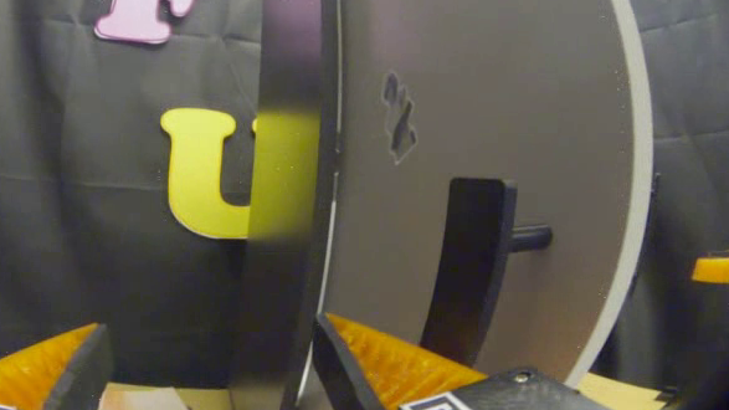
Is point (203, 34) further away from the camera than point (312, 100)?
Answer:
yes
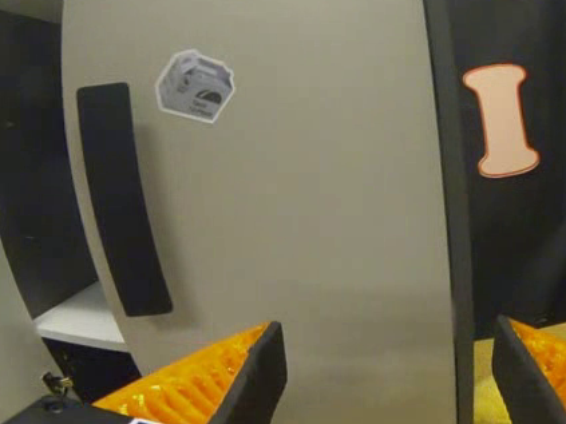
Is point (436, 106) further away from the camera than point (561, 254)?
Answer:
no
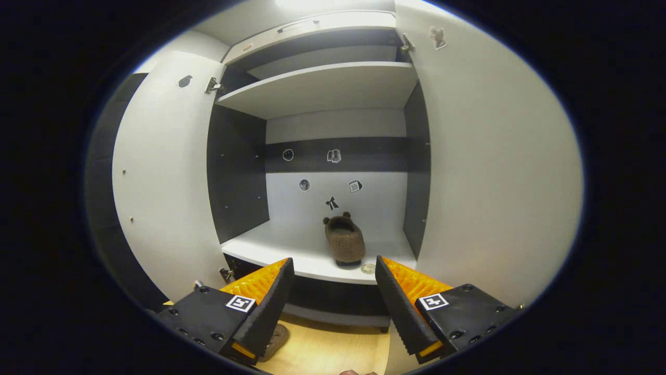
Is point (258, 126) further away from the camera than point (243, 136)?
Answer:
yes
